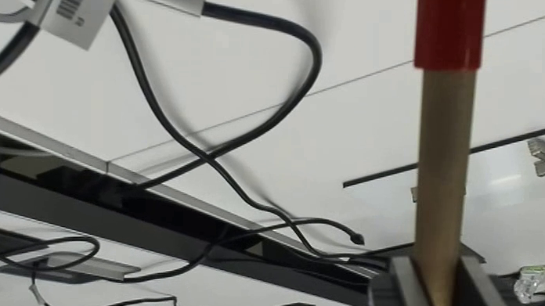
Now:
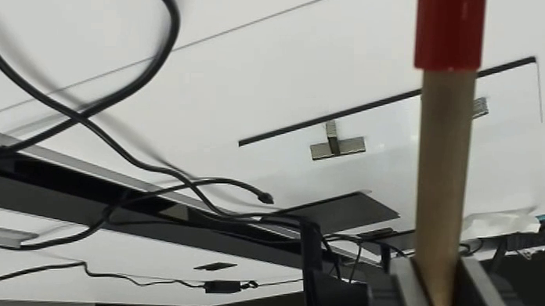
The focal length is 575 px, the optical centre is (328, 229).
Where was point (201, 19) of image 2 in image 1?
[335, 66]
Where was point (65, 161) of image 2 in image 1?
[183, 199]
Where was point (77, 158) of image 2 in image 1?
[194, 196]
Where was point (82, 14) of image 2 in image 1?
[231, 65]
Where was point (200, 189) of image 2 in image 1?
[299, 228]
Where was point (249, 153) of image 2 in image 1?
[351, 194]
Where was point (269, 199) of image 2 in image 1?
[361, 240]
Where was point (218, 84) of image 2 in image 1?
[336, 128]
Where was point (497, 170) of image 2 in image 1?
out of view
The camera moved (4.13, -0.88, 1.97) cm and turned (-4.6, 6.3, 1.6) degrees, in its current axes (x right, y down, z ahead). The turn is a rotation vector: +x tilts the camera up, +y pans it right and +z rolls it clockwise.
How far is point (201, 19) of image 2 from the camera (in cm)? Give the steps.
In image 1: (335, 66)
Lens distortion: small
With the camera's turn undone = (335, 66) rotated by (4.6, -6.3, -1.6) degrees = (266, 15)
Disparity in x = 266 - 201 = 65 px
Pixels from centre = 266 - 328 = -62 px
Depth = (focal length · move right - pixels from centre · move ahead) / disparity = (575 · 4.13 - (-62) · 1.97) / 65 = (2374.75 - (-122.14)) / 65 = 2496.89 / 65 = 38.4 cm
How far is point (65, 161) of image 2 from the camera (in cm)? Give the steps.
In image 1: (183, 199)
Lens distortion: small
With the camera's turn undone = (183, 199) rotated by (4.6, -6.3, -1.6) degrees = (111, 156)
Disparity in x = 111 - 65 = 46 px
Pixels from centre = 111 - 328 = -217 px
Depth = (focal length · move right - pixels from centre · move ahead) / disparity = (575 · 4.13 - (-217) · 1.97) / 46 = (2374.75 - (-427.49)) / 46 = 2802.24 / 46 = 60.9 cm
